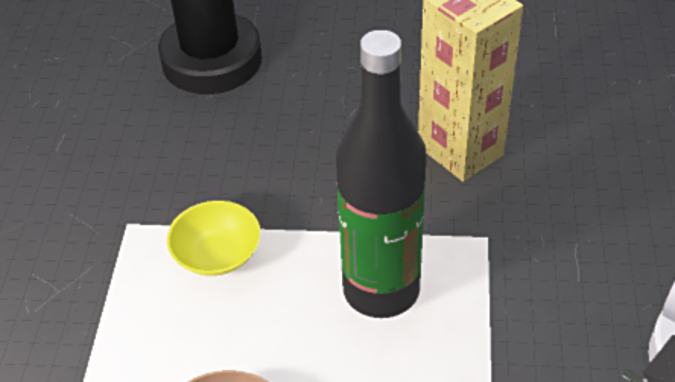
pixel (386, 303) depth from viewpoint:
93.6 centimetres
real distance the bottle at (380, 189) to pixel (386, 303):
15.8 centimetres
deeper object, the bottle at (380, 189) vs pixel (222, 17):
pixel (222, 17)
